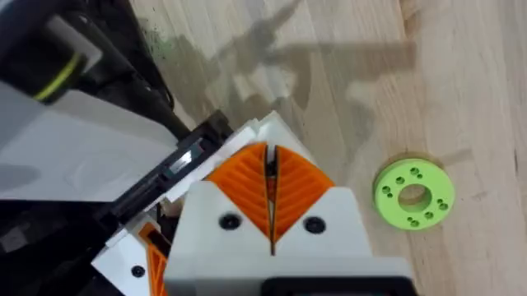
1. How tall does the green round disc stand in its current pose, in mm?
Its top is 21 mm up.
